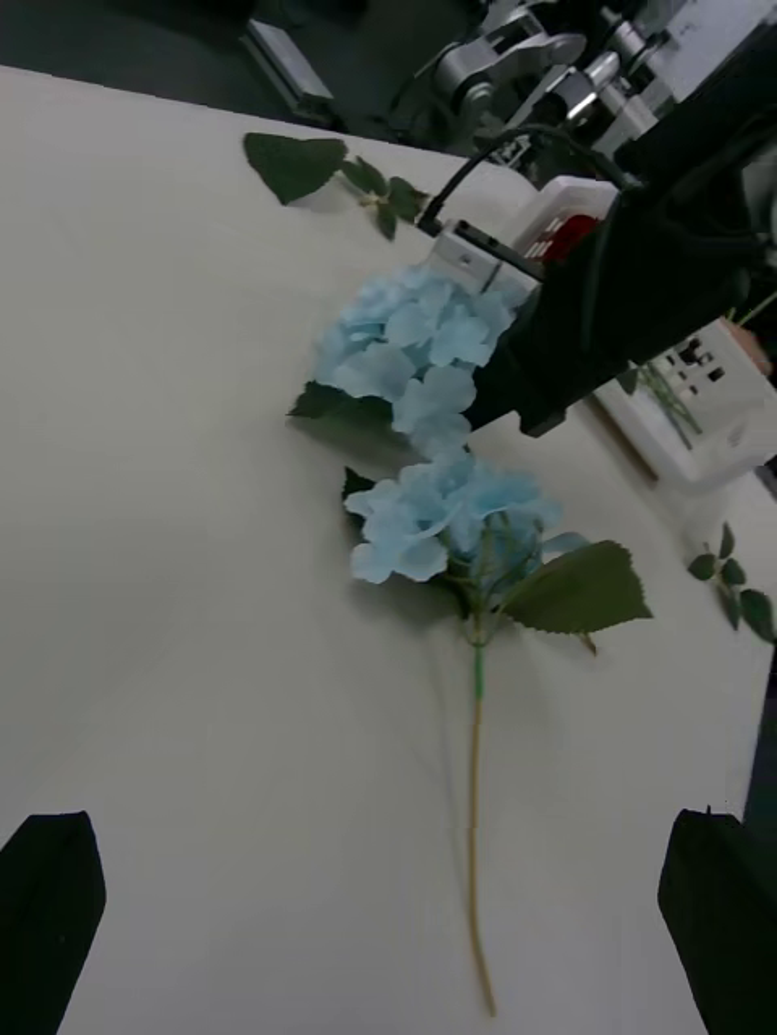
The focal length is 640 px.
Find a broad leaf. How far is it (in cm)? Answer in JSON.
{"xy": [290, 170], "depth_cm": 53.6}
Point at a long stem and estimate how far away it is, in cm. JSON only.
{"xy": [481, 964], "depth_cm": 29.4}
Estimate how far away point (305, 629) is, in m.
0.329
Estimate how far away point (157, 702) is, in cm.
26.5
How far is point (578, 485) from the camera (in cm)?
59.9
